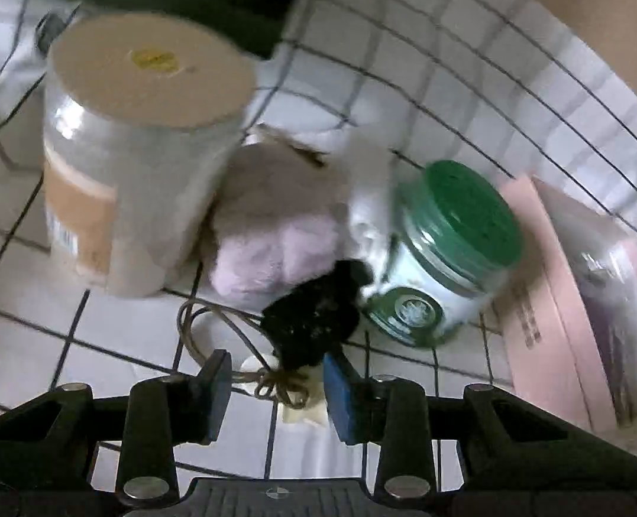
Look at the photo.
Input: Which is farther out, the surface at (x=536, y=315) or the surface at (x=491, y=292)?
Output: the surface at (x=536, y=315)
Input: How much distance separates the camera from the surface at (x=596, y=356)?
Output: 21.3 centimetres
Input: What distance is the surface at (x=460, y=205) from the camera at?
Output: 19.6 centimetres
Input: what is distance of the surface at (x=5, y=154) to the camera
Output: 17.7 centimetres
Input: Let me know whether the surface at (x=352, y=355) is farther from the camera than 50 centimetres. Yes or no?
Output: no
